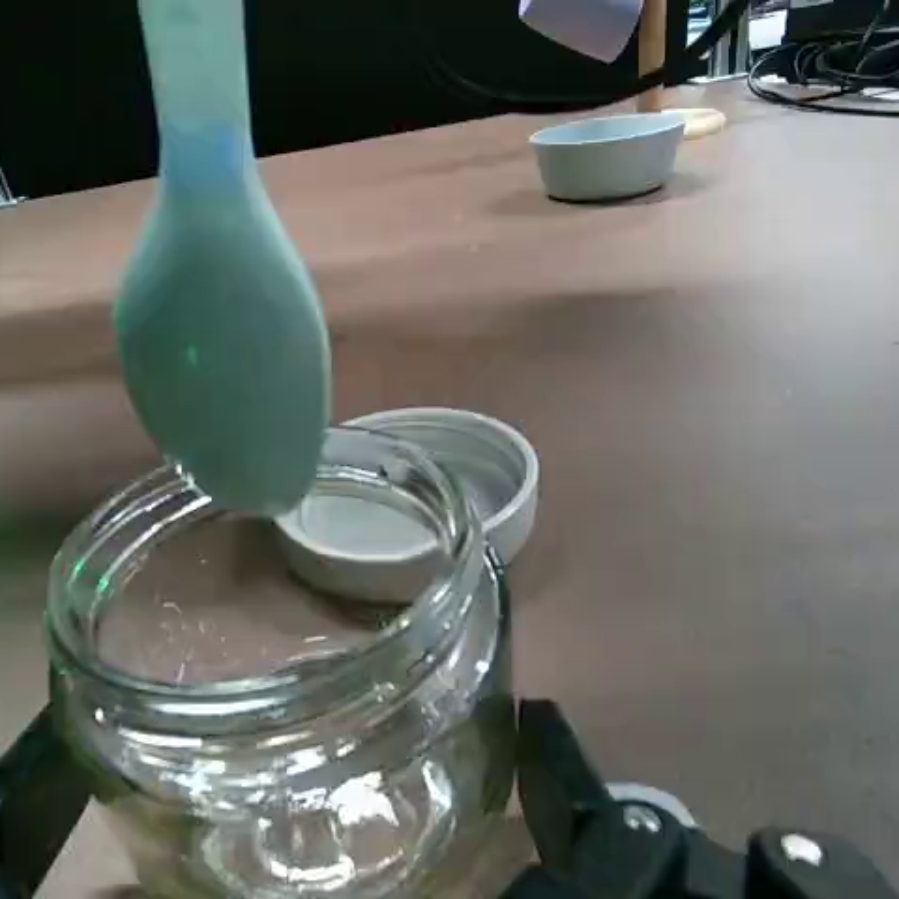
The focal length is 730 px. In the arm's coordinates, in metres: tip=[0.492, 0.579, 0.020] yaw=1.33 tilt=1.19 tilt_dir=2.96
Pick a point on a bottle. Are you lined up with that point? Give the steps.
Bottle: pixel (278, 693)
Spot straight below the gripper: (324, 764)
Error right in the picture ≈ 0.004 m
Error up in the picture ≈ -0.030 m (measured parallel to the ground, though from here the point appears above the landing spot)
Picture right, in the arm's axes = (cos(yaw), sin(yaw)) = (cos(1.33), sin(1.33)) = (0.238, 0.971)
Picture up, in the arm's axes = (-sin(yaw), cos(yaw)) = (-0.971, 0.238)
Move = error right · picture right + error up · picture up = 0.004 · (0.238, 0.971) + (-0.030) · (-0.971, 0.238) = (0.030, -0.003) m
Goal = tip + move = (0.492, 0.579) + (0.030, -0.003) = (0.522, 0.576) m
Length of the move = √(0.030² + (-0.003)²) = 0.030 m
Lined up (within 0.02 m)? 0.030 ≥ 0.02, so no
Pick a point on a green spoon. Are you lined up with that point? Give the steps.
Green spoon: pixel (220, 319)
Spot straight below the gripper: (324, 764)
Error right in the picture ≈ -0.005 m
Error up in the picture ≈ 0.035 m
Picture right, in the arm's axes = (cos(yaw), sin(yaw)) = (cos(1.33), sin(1.33)) = (0.238, 0.971)
Picture up, in the arm's axes = (-sin(yaw), cos(yaw)) = (-0.971, 0.238)
Move = error right · picture right + error up · picture up = -0.005 · (0.238, 0.971) + 0.035 · (-0.971, 0.238) = (-0.035, 0.003) m
Goal = tip + move = (0.492, 0.579) + (-0.035, 0.003) = (0.457, 0.582) m
Length of the move = √((-0.035)² + 0.003²) = 0.035 m
Lined up (within 0.02 m)? 0.035 ≥ 0.02, so no
